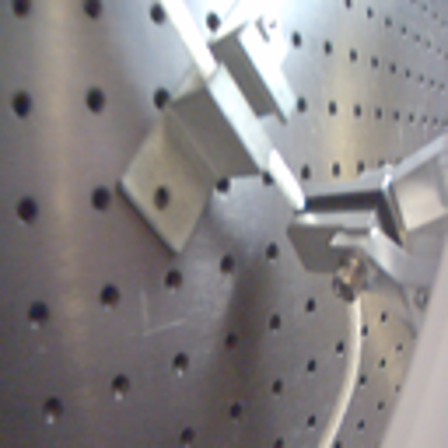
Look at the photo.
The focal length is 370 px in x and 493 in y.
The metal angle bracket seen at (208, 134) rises 0.029 m from the work surface.
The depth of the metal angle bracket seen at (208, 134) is 0.125 m.
